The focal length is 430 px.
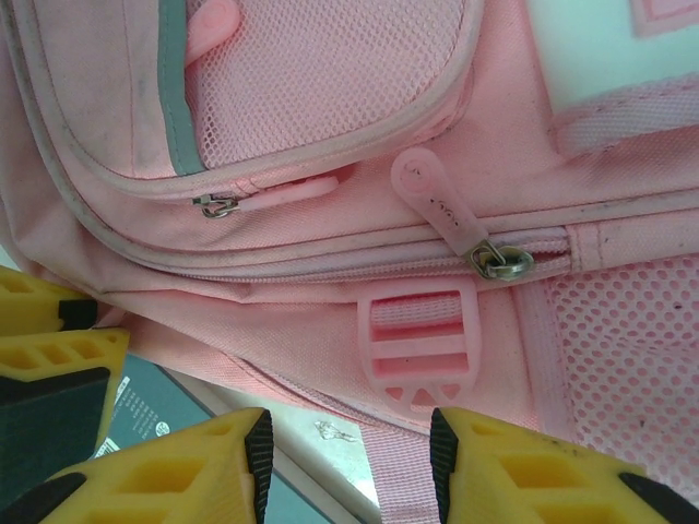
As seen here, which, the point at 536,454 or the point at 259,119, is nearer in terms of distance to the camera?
the point at 536,454

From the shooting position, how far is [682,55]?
0.097m

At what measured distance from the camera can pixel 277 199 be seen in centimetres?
12.3

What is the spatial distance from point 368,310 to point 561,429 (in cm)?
6.1

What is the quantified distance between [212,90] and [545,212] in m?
0.098

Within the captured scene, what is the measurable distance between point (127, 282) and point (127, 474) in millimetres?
99

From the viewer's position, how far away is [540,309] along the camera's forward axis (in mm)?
114

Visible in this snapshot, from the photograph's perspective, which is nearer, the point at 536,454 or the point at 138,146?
the point at 536,454

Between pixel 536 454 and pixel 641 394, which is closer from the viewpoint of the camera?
pixel 536 454

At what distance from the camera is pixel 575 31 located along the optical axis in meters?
0.103

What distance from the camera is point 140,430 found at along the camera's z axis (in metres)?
0.188

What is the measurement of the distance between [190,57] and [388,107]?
64 mm

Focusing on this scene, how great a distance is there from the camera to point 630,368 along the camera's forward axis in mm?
108

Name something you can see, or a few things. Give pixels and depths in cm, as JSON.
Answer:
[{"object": "pink plastic buckle", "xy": [415, 347], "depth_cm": 12.0}]

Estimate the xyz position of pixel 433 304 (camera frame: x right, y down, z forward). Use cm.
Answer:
(2.3, 1.0, 11.8)

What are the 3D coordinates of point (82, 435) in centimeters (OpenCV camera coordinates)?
(-8.2, 5.1, 13.0)

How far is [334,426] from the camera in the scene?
175 millimetres

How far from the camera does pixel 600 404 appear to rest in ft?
0.362
